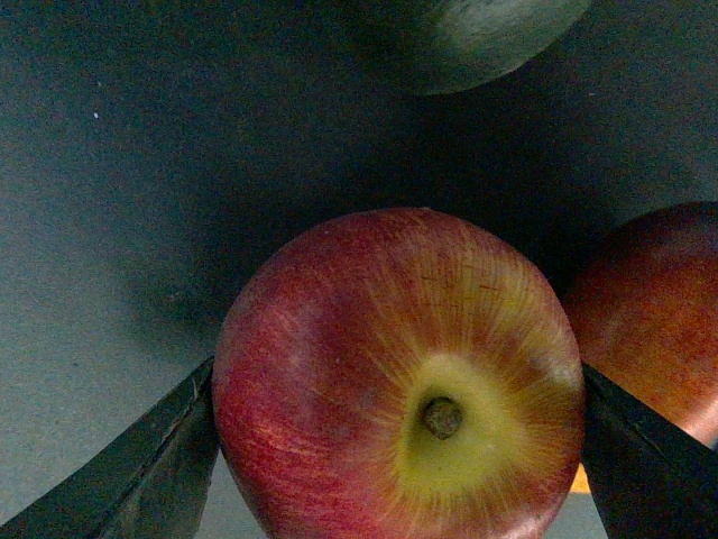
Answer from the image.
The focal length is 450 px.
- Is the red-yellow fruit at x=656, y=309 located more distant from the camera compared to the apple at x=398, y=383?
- yes
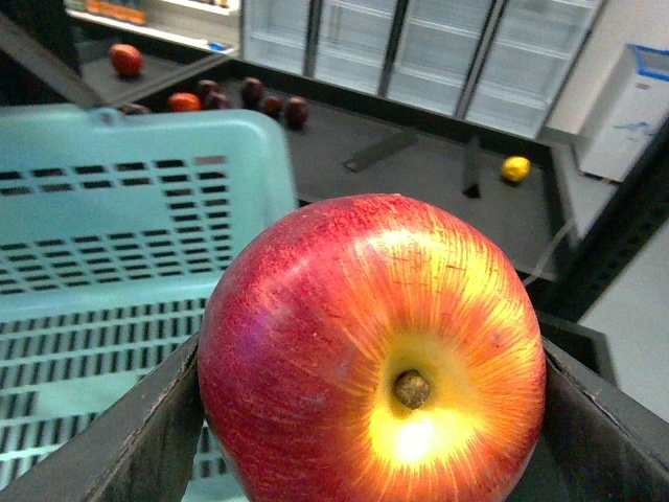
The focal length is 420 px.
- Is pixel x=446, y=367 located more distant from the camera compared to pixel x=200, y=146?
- no
